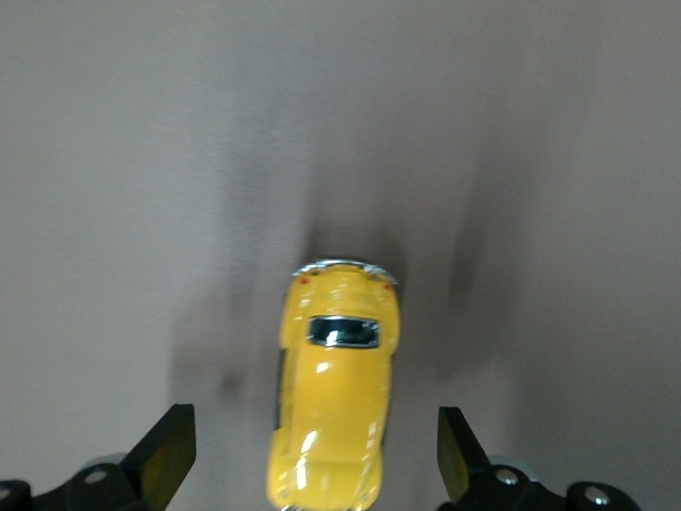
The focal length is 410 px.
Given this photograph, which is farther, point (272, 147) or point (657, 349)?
point (657, 349)

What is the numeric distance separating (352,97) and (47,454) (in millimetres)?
202

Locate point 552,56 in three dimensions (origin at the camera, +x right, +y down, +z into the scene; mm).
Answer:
(87, -85, 171)

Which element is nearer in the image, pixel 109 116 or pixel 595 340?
pixel 109 116

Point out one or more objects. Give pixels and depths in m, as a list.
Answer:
- car (335,383): 0.142 m

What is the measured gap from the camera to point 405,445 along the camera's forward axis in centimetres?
18.9

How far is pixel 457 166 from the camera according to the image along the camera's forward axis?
6.86 inches

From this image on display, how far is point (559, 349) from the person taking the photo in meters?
0.188

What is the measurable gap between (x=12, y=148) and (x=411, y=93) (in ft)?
0.529

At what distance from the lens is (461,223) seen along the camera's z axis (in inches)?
6.98

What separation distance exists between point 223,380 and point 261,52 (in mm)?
138

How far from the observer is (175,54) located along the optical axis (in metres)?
0.162

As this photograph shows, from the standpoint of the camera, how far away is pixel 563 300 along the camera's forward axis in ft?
0.606

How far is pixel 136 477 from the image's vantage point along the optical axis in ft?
0.371

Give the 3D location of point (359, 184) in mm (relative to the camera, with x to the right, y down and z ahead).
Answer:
(6, -32, 173)

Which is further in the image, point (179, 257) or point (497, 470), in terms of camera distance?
point (179, 257)

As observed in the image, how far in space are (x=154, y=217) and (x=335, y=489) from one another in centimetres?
12.6

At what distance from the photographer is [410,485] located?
0.192 metres
